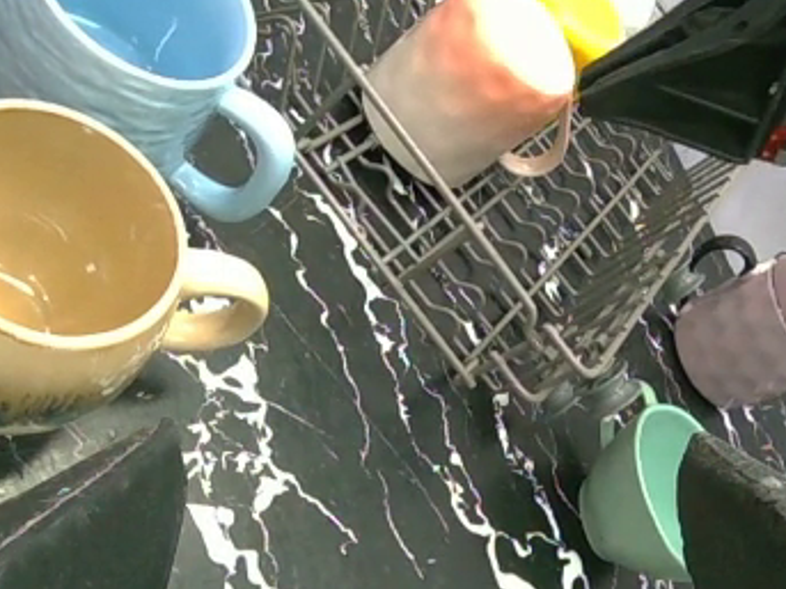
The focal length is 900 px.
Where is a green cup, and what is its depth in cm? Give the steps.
Pixel: (629, 491)
Opposite edges: (633, 568), (647, 385)
Span in the image = √((647 − 633)² + (568 − 385)²) = 184 px
Real span ≈ 10.1 cm
Distance = focal length × real span ÷ span in the image = 900 × 10.1 ÷ 184 = 49.4 cm
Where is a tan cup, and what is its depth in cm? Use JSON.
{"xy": [12, 273], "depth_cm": 32.9}
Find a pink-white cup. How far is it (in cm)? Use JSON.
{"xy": [761, 338], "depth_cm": 58.6}
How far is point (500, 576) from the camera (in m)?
0.447
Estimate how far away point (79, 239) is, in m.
0.319
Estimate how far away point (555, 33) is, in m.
0.484
